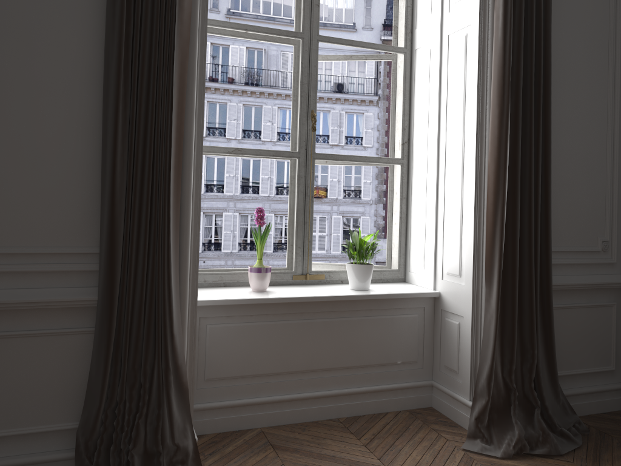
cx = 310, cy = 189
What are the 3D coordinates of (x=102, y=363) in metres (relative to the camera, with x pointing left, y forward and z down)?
(0.83, 2.14, 0.69)

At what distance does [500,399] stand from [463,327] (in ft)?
1.32

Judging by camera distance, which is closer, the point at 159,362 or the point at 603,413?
the point at 159,362

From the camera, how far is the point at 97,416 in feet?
6.95

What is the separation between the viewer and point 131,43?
226 centimetres

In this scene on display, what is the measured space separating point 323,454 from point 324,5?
514 centimetres

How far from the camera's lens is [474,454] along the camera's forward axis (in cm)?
261

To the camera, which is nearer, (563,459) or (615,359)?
(563,459)

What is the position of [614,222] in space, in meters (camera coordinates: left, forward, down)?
(-1.85, 3.28, 0.20)

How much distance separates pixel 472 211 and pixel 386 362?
101cm

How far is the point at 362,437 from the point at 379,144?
13.6 ft

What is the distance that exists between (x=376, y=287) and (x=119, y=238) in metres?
1.66

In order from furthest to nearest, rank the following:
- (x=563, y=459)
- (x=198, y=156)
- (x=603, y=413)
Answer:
(x=603, y=413), (x=563, y=459), (x=198, y=156)

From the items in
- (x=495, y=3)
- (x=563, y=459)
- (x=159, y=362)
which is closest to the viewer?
(x=159, y=362)

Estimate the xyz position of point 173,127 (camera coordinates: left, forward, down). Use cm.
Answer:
(57, 225, -26)

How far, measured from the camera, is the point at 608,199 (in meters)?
3.26

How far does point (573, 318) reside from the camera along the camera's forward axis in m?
3.16

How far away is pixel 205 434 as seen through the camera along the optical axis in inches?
108

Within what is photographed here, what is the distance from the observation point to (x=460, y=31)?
3.11 meters

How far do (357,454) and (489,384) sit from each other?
2.49 feet

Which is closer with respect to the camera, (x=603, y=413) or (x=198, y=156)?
(x=198, y=156)

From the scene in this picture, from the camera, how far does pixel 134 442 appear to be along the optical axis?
2104mm

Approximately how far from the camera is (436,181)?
10.7 feet
